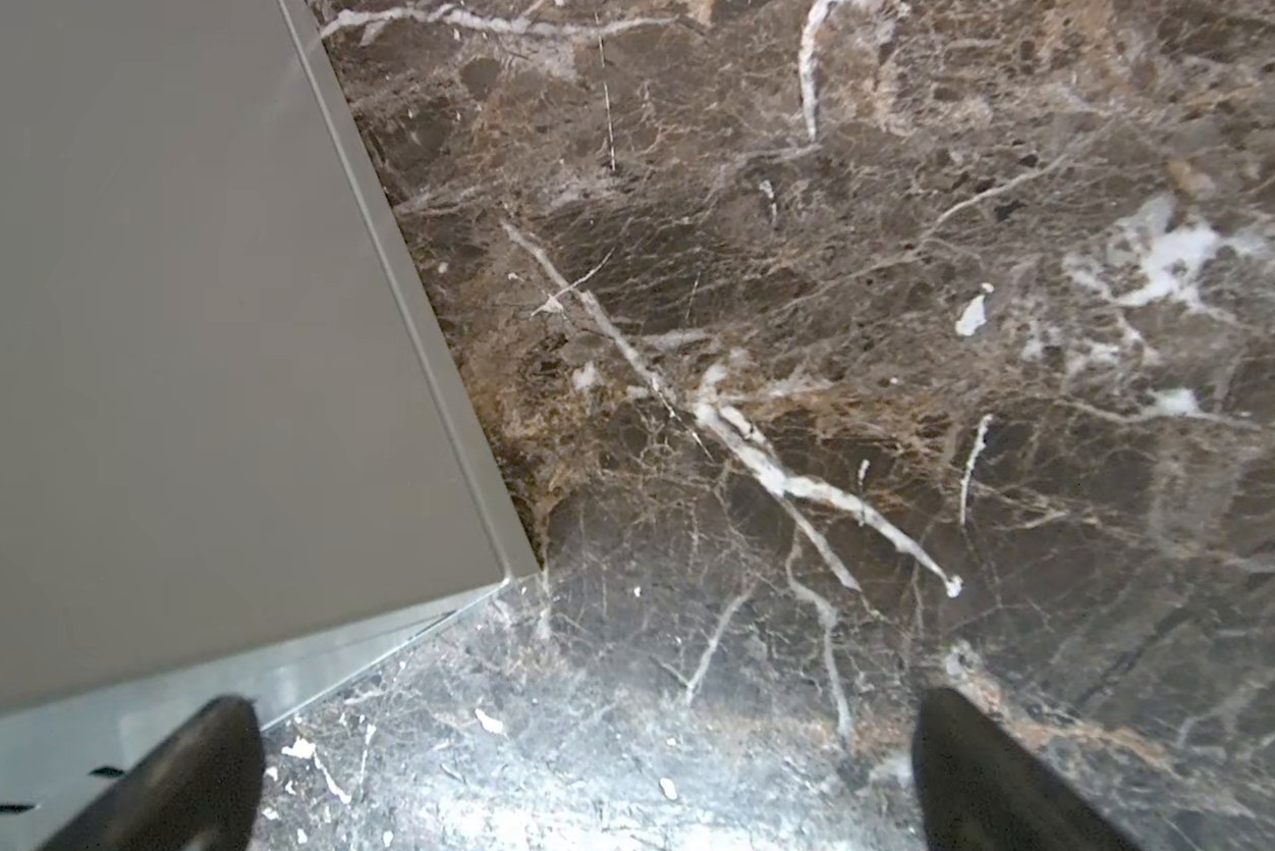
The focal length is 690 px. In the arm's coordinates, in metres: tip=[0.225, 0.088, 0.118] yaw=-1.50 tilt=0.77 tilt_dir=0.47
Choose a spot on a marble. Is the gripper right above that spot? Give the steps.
Marble: at (984, 211)
Where the gripper would land: (716, 613)
Offset right in the picture ≈ 0.080 m
Offset up in the picture ≈ 0.103 m
Picture right, in the arm's axes = (cos(yaw), sin(yaw)) = (cos(-1.50), sin(-1.50)) = (0.071, -0.997)
Picture up, in the arm's axes = (-sin(yaw), cos(yaw)) = (0.997, 0.071)
Move = offset right × picture right + offset up × picture up = 0.080 × (0.071, -0.997) + 0.103 × (0.997, 0.071) = (0.108, -0.072) m
New position = tip + move = (0.225, 0.088) + (0.108, -0.072) = (0.333, 0.016) m
Distance to move = √(0.108² + (-0.072)²) = 0.130 m
Lined up (within 0.02 m)? 0.130 ≥ 0.02, so no
